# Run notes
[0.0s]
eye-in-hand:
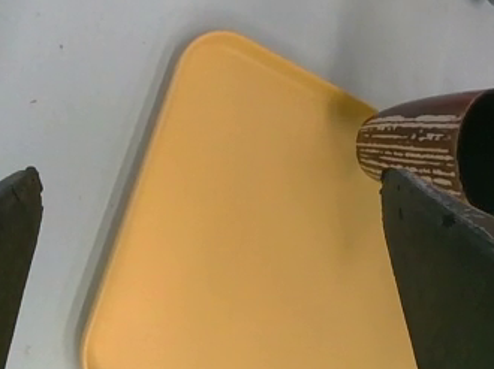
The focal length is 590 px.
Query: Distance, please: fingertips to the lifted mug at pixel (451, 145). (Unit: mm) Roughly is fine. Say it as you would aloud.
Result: one hundred eighty-three millimetres
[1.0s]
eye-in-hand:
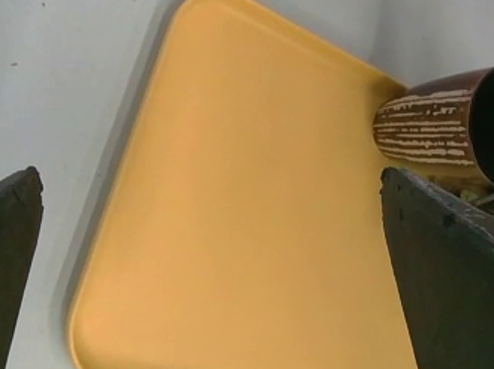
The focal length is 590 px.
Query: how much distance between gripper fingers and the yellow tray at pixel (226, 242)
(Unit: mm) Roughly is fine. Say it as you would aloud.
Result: one hundred eighty-five millimetres
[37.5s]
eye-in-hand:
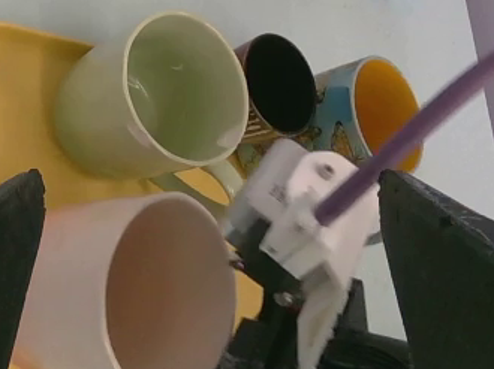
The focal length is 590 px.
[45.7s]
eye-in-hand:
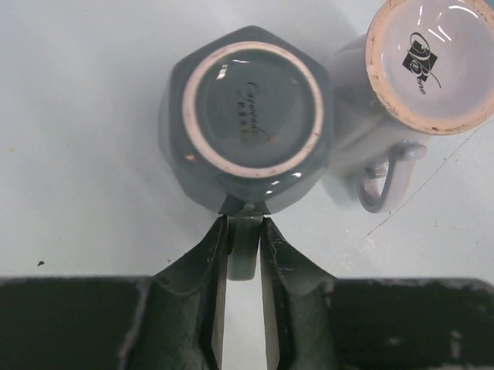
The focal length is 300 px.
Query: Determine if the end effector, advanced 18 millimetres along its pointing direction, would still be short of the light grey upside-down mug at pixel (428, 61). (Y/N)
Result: Y
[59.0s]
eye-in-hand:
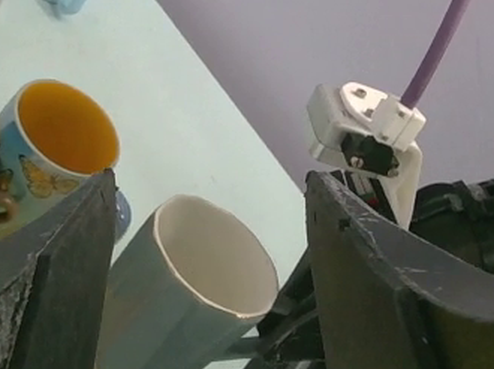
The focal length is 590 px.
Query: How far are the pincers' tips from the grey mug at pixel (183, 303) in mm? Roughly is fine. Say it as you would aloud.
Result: one hundred sixty millimetres
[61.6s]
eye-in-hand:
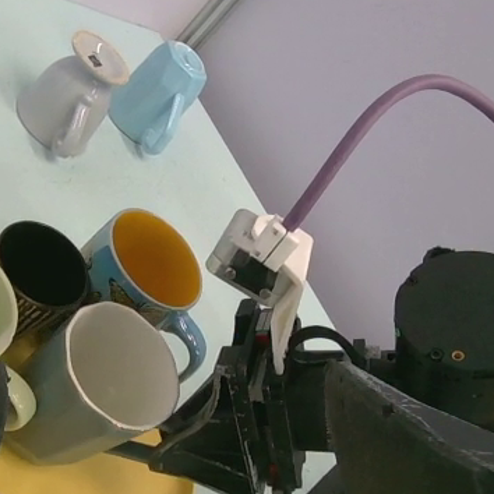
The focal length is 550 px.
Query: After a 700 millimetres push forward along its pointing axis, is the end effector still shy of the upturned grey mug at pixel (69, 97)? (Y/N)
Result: N
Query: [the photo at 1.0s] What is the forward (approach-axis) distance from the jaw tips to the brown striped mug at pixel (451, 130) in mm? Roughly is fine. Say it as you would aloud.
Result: one hundred eleven millimetres
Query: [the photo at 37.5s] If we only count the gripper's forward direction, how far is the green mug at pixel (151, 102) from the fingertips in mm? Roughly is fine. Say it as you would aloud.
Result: one hundred seventy-five millimetres
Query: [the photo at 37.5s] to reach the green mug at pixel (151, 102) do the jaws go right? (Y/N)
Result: N
